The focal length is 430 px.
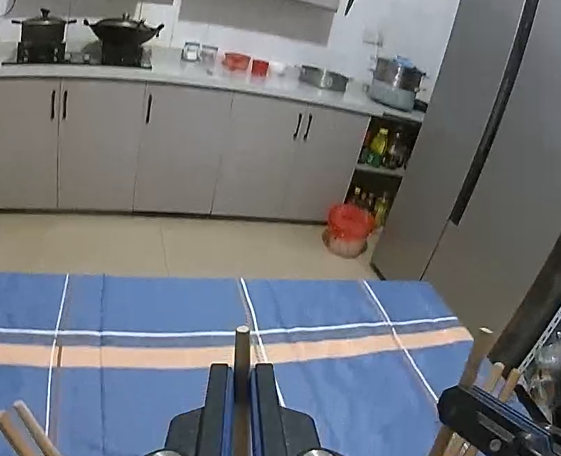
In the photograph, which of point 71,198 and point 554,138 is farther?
point 71,198

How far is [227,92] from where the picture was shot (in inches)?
76.52

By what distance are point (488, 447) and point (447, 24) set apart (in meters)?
3.191

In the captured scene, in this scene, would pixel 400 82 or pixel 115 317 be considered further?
pixel 400 82

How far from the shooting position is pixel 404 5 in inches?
99.09

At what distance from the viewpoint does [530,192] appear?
1.345 metres

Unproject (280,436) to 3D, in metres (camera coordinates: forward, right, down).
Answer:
(0.085, 0.001, 0.045)

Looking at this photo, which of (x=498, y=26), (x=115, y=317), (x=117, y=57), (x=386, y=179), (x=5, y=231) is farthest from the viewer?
(x=386, y=179)

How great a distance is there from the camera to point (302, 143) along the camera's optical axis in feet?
7.247

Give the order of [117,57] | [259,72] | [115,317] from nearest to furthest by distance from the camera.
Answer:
[115,317] < [117,57] < [259,72]

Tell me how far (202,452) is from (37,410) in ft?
1.036

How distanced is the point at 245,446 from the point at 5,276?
0.445 metres

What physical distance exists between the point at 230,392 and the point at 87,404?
0.953ft

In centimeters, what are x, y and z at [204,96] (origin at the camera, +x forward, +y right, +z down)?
(191.6, -34.5, -61.8)

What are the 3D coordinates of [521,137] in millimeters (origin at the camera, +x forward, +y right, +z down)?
(1382, 892, -348)

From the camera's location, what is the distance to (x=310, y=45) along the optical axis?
8.147ft

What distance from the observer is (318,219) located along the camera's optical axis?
8.202 ft

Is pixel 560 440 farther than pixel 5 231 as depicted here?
No

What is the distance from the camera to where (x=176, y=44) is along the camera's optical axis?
2233 millimetres

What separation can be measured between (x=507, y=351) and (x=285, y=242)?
4.079 feet

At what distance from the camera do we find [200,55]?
2.257 meters

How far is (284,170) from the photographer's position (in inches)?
88.87

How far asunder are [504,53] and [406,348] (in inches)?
57.38
